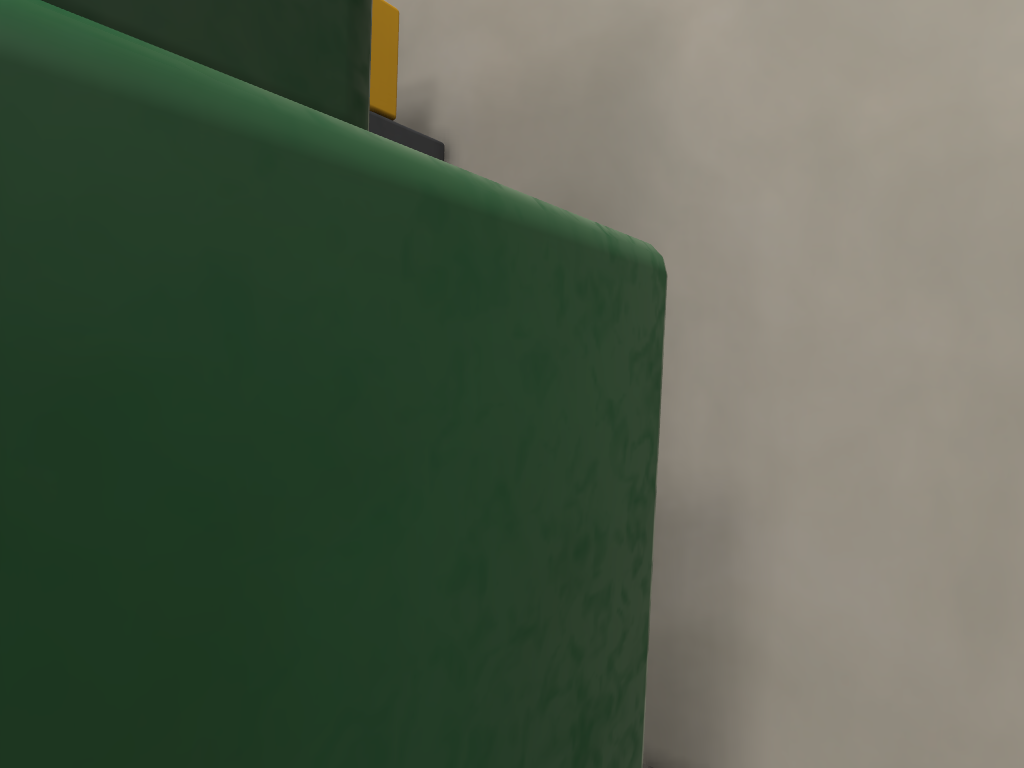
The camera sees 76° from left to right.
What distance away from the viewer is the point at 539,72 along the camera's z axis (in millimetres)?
1314

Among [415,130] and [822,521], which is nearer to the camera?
[822,521]

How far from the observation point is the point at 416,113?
1.500m

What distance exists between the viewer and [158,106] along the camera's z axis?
21.1 centimetres

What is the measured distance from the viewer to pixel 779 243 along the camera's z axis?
3.495ft

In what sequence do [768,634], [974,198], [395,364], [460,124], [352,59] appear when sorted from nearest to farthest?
[395,364]
[352,59]
[974,198]
[768,634]
[460,124]

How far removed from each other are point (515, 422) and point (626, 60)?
1.044m

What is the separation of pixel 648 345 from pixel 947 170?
0.691 metres

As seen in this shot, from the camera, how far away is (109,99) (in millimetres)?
199

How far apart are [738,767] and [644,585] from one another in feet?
2.528

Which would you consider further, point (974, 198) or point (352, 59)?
point (974, 198)

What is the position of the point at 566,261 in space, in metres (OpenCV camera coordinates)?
(0.035, -0.080, 0.429)

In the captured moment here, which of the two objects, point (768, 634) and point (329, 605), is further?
point (768, 634)

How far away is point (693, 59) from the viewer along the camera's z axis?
1139 mm

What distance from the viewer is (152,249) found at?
0.695ft

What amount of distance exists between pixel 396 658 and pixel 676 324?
94.5 cm

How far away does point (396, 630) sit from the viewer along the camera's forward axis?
317mm

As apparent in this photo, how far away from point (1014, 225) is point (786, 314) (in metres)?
0.310

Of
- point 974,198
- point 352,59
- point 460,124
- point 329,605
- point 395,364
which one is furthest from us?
point 460,124

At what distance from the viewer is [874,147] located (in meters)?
0.987

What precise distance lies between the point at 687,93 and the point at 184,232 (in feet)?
3.644

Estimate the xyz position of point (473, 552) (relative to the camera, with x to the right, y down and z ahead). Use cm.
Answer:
(-2.1, 9.3, 36.5)

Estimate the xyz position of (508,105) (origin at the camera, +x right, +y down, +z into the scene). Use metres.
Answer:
(-0.007, -0.572, 1.357)
